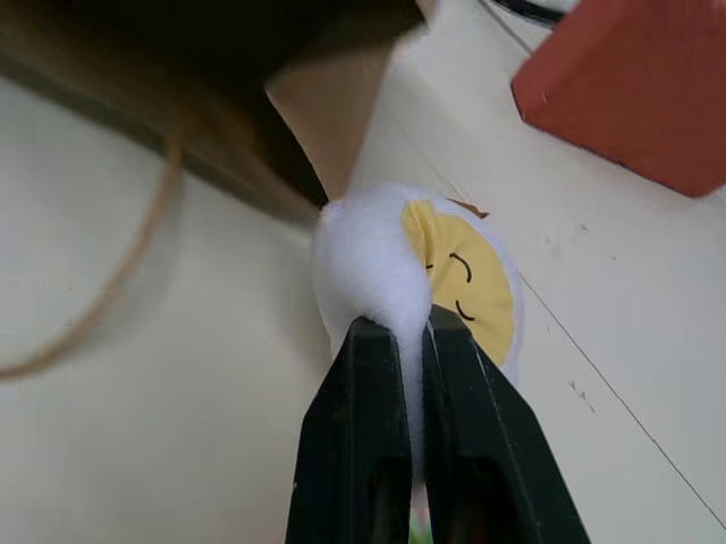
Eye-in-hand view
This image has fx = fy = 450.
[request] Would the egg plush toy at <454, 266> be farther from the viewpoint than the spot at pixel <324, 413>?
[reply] Yes
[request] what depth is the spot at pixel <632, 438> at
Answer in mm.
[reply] Approximately 223mm
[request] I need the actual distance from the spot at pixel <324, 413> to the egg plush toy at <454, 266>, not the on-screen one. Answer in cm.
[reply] Approximately 7.0cm
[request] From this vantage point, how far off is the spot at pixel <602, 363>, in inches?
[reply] Approximately 9.5in
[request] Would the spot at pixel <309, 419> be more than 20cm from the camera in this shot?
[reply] No
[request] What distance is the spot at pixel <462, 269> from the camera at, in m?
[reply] Approximately 0.126m
